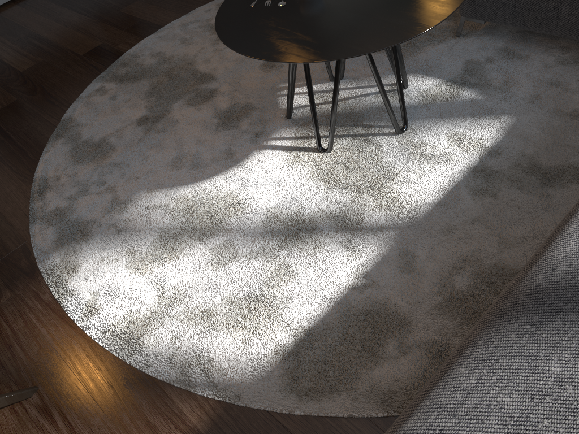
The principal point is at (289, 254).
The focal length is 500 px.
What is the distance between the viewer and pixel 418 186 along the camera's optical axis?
1670mm

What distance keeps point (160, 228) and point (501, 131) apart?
1.25 m

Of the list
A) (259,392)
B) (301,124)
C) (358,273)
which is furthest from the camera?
(301,124)

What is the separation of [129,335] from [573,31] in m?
1.91

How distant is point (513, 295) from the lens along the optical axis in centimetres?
90

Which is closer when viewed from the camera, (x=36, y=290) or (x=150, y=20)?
(x=36, y=290)

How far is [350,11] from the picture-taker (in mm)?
1571

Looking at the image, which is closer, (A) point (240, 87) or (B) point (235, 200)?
(B) point (235, 200)

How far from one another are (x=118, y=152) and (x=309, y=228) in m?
1.01

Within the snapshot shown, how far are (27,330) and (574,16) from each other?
7.20ft

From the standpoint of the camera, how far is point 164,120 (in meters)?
2.24

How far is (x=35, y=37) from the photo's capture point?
3.20 metres

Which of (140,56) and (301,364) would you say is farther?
(140,56)

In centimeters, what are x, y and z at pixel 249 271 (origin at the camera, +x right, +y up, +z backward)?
(-13, -5, -157)

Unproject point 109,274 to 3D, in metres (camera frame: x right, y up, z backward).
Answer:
(-0.61, -0.07, -1.68)

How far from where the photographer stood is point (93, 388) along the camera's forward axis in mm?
1418

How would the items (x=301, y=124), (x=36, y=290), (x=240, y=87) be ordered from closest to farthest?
1. (x=36, y=290)
2. (x=301, y=124)
3. (x=240, y=87)

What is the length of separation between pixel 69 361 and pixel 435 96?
1.62m

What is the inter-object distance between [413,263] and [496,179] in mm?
435

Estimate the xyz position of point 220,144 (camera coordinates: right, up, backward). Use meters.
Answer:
(-0.28, 0.45, -2.04)

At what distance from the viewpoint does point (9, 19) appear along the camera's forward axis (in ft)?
11.5

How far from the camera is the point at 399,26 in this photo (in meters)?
1.45

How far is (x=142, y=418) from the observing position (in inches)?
52.3
